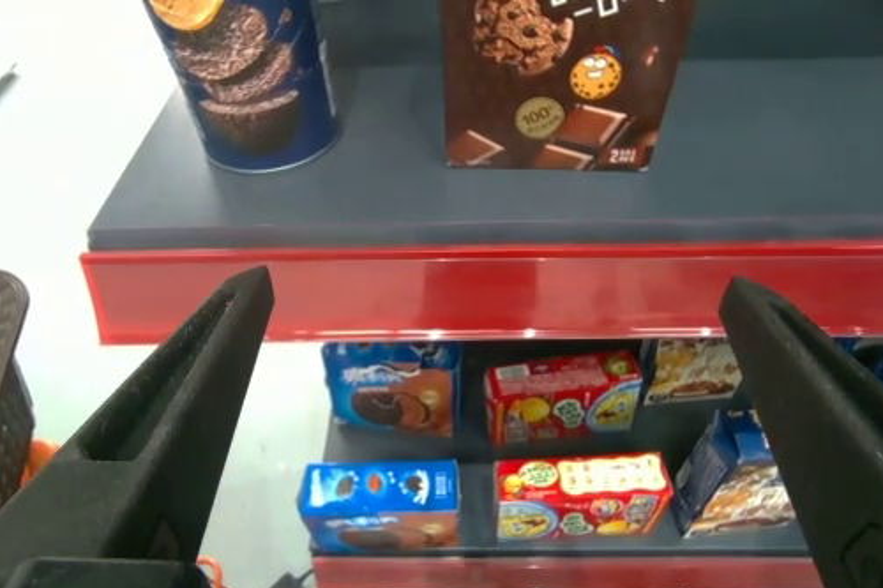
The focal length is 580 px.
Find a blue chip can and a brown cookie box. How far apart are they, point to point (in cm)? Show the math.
Blue chip can: at (244, 45), depth ≈ 21.0 cm
Brown cookie box: at (539, 117), depth ≈ 22.3 cm
Gap across the image ≈ 11.2 cm
Depth gap = 22.3 - 21.0 = 1.3 cm
Distance = √(gap across the image² + depth gap²) = √(11.2² + 1.3²) = 11.3 cm
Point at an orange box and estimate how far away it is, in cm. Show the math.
Location: (574, 495)
Opposite edges: (498, 500), (671, 492)
Size in the image = √((671 - 498)² + (500 - 492)²) = 173 px
Actual size ≈ 14.0 cm
Distance from the camera = focal length × actual size / size in the image = 580 × 14.0 / 173 = 46.9 cm
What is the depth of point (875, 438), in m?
0.082
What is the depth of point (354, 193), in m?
0.238
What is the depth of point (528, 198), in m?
0.233
